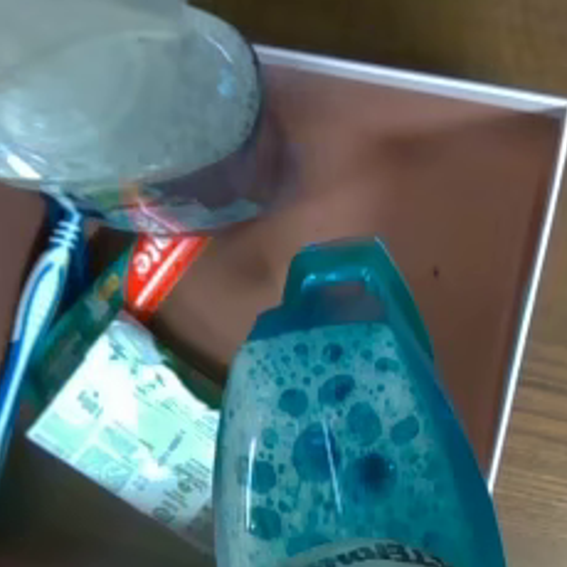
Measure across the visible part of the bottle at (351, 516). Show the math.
Real span ~ 3.4 cm
Opposite edges: (215, 516), (494, 516)
Apparent span = 494 - 215 = 279 px
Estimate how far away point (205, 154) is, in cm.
20.4
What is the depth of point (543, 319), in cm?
30.9
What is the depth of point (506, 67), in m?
0.305
